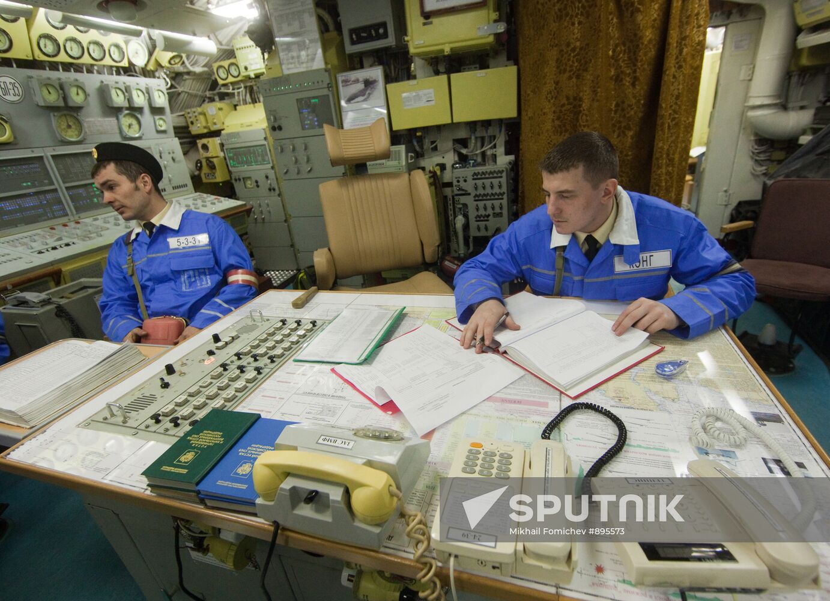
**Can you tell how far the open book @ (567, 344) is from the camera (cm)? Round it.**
The open book @ (567, 344) sits about 89 cm away.

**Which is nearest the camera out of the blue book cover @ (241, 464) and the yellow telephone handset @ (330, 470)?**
The yellow telephone handset is nearer the lens.

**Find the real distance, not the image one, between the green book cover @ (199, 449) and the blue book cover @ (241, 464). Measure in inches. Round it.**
3 in or so.

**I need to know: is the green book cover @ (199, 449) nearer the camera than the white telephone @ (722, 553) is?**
No.

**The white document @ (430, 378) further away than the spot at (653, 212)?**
No.

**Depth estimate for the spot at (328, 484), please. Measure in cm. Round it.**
58 cm or so.

